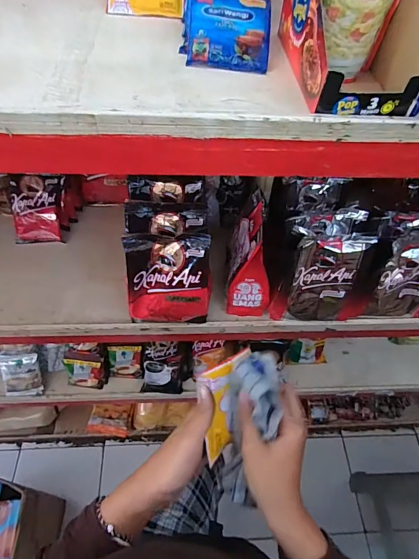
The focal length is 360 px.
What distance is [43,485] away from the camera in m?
1.34

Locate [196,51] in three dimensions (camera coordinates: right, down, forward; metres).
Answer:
(-0.014, -0.243, 0.373)

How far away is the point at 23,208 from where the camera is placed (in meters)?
0.69

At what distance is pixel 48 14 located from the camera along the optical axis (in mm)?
433

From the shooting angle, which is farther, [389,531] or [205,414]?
[389,531]

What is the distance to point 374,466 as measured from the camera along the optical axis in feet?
4.43

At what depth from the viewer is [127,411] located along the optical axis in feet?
4.16

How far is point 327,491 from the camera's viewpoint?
1384 mm

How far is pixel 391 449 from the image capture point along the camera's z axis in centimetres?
139.1

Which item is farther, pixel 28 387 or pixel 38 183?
pixel 28 387

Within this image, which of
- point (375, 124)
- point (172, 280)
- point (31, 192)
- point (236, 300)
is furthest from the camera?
point (31, 192)

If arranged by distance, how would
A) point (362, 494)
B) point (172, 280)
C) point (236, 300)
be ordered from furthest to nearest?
point (362, 494)
point (236, 300)
point (172, 280)

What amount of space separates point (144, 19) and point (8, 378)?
84.0 centimetres

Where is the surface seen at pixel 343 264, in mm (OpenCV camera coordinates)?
(212, -25, 562)

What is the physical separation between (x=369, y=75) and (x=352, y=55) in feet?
0.17

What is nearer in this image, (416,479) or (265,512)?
(265,512)

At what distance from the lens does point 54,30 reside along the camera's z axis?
0.41 meters

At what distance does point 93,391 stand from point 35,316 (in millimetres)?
389

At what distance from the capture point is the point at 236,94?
1.145 feet

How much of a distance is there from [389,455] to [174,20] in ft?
5.10

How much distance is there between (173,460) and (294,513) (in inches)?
4.93

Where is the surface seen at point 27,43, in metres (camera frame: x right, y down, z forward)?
(-0.203, -0.262, 0.392)

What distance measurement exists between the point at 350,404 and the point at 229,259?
3.102 ft
